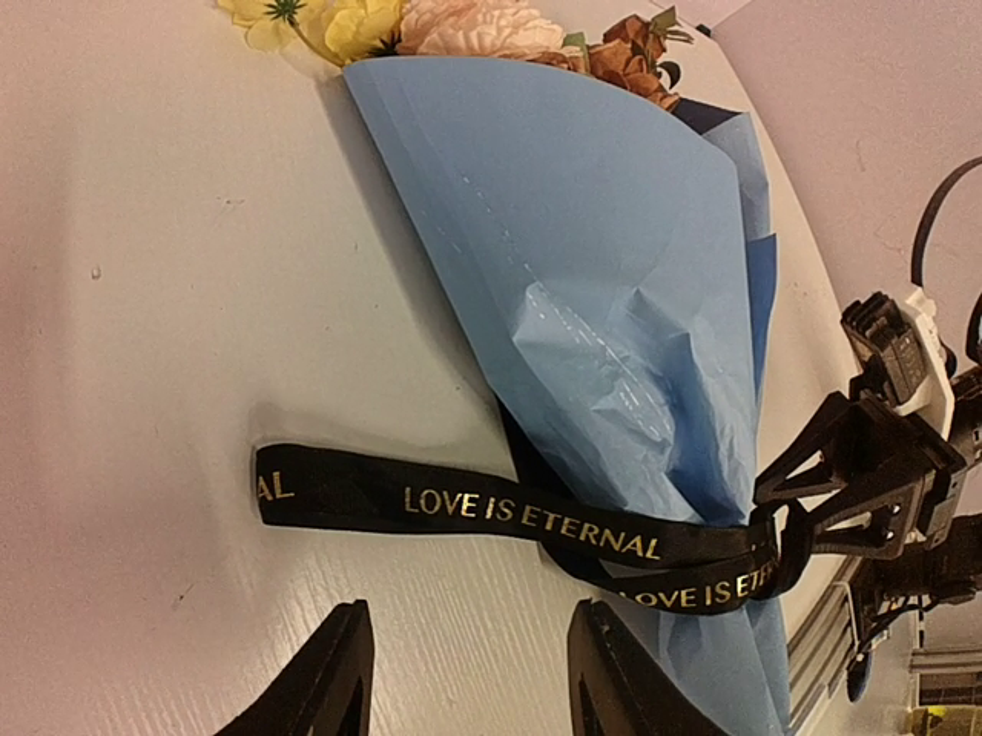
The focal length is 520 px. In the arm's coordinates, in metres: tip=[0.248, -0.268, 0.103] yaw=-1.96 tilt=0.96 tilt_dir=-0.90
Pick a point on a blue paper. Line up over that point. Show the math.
Blue paper: at (599, 241)
Spot straight below the gripper: (318, 581)
Error right in the image ≈ 0.061 m
Error up in the image ≈ 0.116 m
Image right, in the arm's axes = (cos(yaw), sin(yaw)) = (cos(-1.96), sin(-1.96)) = (-0.379, -0.925)
Image up, in the arm's axes = (-sin(yaw), cos(yaw)) = (0.925, -0.379)
Move = error right * image right + error up * image up = 0.061 * (-0.379, -0.925) + 0.116 * (0.925, -0.379) = (0.084, -0.100) m
New position = tip + move = (0.248, -0.268) + (0.084, -0.100) = (0.332, -0.368) m
Distance to move = sqrt(0.084^2 + (-0.100)^2) = 0.131 m
Lined up already (within 0.02 m)? 0.131 >= 0.02, so no
